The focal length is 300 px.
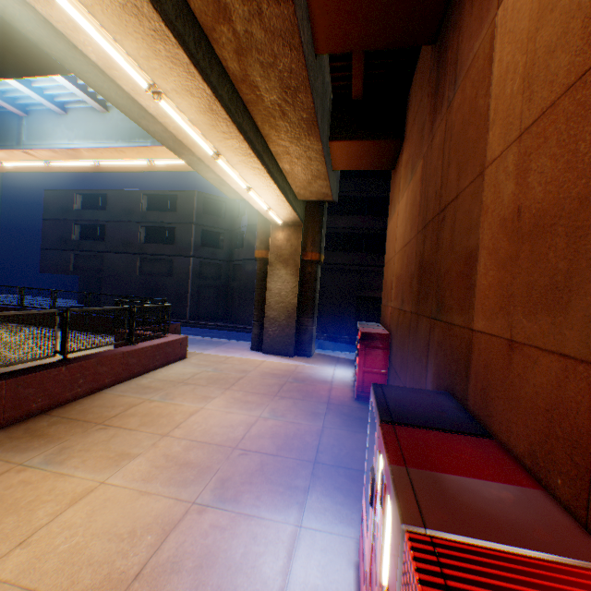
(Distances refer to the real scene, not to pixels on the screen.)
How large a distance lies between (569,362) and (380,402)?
1.61 metres

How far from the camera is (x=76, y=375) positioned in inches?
283

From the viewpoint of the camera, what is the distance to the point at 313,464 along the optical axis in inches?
207

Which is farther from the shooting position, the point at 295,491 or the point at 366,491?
the point at 295,491

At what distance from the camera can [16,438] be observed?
541 cm

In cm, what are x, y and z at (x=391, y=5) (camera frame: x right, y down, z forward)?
(152, -458, 466)

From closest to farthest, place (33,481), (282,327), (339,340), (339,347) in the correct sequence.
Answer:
(33,481) < (282,327) < (339,347) < (339,340)

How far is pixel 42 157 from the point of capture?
1177 cm

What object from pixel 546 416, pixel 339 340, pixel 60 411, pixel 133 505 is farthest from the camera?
pixel 339 340

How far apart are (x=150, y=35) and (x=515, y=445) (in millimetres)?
5775

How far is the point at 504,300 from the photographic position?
2252 millimetres

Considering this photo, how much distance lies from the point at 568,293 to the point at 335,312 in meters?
23.3

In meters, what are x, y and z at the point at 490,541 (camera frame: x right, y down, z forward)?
(0.84, 1.06, 1.27)

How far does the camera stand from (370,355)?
28.1ft

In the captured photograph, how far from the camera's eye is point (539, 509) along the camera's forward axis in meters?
1.50

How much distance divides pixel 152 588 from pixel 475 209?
496 cm

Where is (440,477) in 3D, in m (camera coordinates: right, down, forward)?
(0.83, 1.05, 1.70)

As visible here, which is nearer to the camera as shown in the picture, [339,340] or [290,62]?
[290,62]

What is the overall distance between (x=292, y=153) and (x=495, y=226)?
22.2 feet

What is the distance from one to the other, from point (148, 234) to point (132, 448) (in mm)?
27374

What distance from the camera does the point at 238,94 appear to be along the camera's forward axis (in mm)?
5793

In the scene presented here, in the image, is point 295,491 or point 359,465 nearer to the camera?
point 295,491

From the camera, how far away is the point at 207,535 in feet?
11.8
